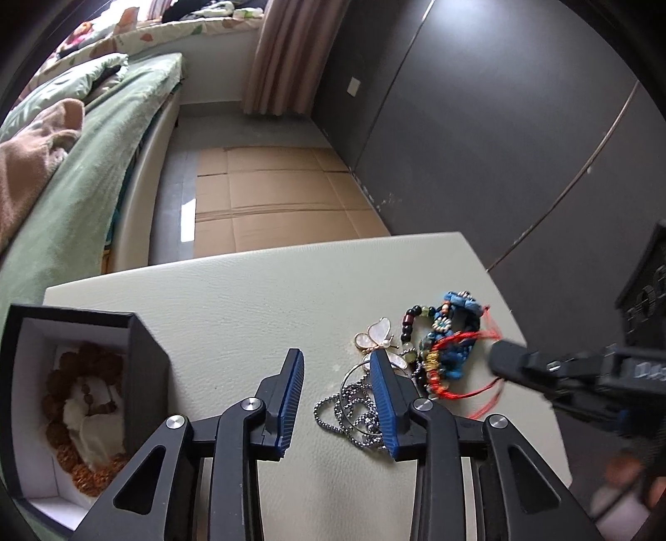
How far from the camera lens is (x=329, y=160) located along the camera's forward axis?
3.689 feet

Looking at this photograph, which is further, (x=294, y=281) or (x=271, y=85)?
(x=271, y=85)

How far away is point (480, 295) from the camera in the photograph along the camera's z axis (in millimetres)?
236

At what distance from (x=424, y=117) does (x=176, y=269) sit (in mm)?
839

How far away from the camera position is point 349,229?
89.0cm

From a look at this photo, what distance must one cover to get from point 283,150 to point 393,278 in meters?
1.120

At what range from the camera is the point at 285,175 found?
0.969 m

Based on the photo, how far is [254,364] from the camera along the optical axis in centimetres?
14.6

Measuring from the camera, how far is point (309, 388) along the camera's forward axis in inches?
5.83

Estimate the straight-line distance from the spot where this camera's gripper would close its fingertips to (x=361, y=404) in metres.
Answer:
0.046

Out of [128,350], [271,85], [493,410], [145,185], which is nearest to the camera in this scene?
[128,350]

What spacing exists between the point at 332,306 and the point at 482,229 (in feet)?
1.932

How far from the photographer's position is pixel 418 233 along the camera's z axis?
0.811 meters

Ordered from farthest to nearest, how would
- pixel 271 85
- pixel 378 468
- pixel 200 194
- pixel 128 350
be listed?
pixel 271 85
pixel 200 194
pixel 378 468
pixel 128 350

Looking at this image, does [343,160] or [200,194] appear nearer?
[200,194]

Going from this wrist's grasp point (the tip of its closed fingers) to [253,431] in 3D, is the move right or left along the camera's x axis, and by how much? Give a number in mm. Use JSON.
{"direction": "left", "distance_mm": 25}

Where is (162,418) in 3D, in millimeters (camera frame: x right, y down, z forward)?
(-91, 68, 100)

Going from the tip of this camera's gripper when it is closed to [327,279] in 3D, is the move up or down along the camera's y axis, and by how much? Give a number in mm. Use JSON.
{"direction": "up", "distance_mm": 42}

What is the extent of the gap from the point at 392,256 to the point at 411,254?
23mm

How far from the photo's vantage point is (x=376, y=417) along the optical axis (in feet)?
0.480

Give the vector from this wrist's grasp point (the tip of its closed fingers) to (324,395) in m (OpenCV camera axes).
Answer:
(-0.006, 0.030, 0.018)

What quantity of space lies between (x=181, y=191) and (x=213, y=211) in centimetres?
19.0

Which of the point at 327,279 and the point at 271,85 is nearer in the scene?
the point at 327,279

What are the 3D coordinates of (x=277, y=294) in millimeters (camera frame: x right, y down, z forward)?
(-40, 4, 175)

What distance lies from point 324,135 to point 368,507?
1541 millimetres

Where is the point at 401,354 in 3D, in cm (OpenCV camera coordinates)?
(4.7, 4.6, 17.3)

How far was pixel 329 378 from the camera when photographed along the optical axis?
6.11 inches
